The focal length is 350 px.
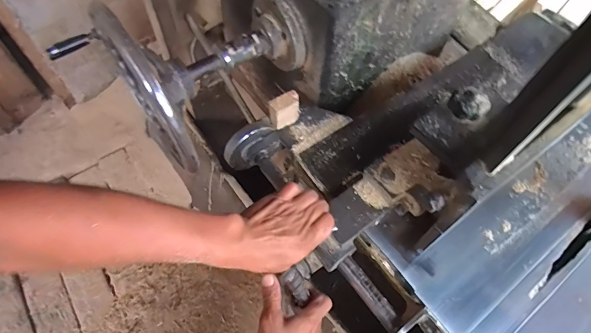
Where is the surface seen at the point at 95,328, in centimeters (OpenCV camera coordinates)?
(-63.7, 51.6, 112.4)

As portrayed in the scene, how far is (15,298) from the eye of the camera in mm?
1176

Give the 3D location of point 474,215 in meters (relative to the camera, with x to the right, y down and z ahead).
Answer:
(0.267, 0.073, 0.530)

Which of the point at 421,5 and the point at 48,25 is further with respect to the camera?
the point at 48,25

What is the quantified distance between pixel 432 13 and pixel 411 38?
5.8 cm

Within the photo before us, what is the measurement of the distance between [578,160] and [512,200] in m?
0.149

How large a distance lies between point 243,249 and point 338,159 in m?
0.240

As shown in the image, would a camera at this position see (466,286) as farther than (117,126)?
No

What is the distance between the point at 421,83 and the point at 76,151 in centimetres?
145.6

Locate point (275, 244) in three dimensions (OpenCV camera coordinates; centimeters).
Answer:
(-2.4, 9.4, 42.9)

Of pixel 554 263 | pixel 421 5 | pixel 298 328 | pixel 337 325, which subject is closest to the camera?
pixel 298 328

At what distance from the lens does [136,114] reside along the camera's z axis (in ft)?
4.947

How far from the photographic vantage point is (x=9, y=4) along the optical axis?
115.2 cm

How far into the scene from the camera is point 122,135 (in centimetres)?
151.3

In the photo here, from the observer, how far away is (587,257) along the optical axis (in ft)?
1.658

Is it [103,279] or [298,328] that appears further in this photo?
[103,279]

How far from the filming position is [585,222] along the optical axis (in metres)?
0.529

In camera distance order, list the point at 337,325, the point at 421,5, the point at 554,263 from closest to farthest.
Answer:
the point at 554,263 → the point at 421,5 → the point at 337,325

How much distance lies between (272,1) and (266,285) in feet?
1.454

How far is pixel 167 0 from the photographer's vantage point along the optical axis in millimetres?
887

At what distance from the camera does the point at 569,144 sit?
23.49 inches

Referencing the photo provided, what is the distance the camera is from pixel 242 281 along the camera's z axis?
109.2 centimetres

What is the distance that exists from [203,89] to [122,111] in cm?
59.3
